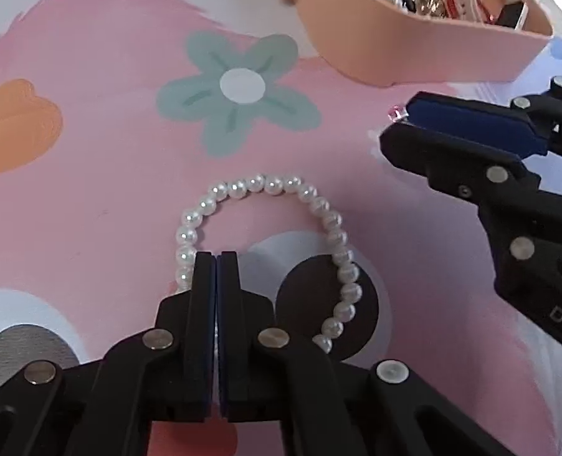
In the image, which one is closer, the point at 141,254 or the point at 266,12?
the point at 141,254

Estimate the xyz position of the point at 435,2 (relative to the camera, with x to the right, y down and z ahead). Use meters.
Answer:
(0.110, -0.142, 0.209)

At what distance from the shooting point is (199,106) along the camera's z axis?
16.0cm

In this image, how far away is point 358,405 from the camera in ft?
0.239

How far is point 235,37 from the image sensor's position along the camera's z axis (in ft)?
0.583

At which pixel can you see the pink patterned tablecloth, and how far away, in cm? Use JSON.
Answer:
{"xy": [78, 202], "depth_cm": 13.4}

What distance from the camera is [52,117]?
14.1cm

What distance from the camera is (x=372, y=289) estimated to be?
0.151 m

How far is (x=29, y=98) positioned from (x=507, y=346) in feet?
0.838

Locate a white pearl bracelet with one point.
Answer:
(278, 213)

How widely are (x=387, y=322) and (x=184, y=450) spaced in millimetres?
90

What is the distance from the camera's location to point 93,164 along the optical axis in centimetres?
14.0

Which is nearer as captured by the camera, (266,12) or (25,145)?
(25,145)

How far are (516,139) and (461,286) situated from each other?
0.070 metres

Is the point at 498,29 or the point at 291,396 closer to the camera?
the point at 291,396

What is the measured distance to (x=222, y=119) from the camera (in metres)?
0.160

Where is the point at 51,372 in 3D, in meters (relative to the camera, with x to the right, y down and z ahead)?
(-0.044, 0.032, 0.064)

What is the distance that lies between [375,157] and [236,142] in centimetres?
6.5

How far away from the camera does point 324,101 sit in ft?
0.577
